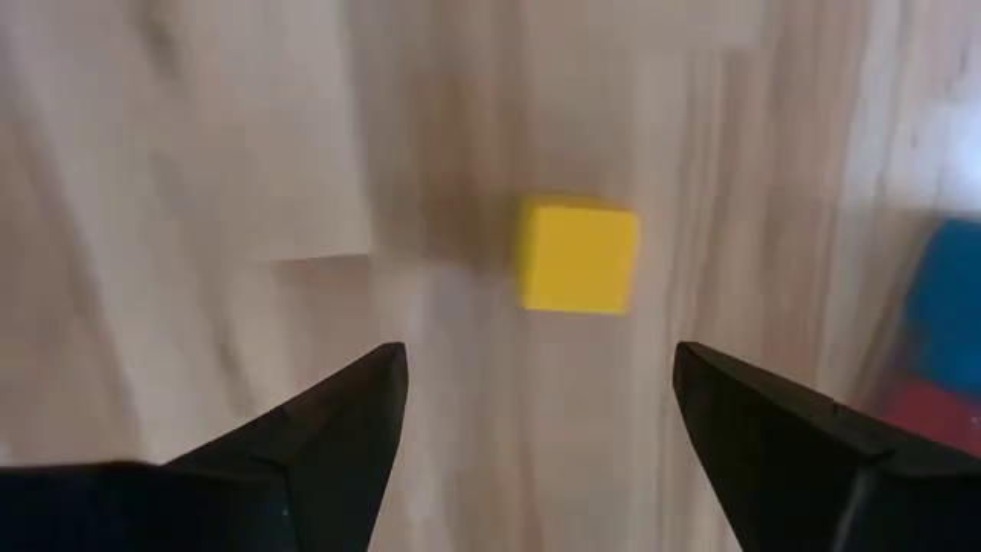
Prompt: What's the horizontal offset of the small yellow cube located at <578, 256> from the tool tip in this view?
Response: Right: 1.1 cm

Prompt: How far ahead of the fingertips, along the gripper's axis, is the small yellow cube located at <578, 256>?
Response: Approx. 3.5 cm

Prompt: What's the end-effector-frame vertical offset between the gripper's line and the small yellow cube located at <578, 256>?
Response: Up: 1.2 cm

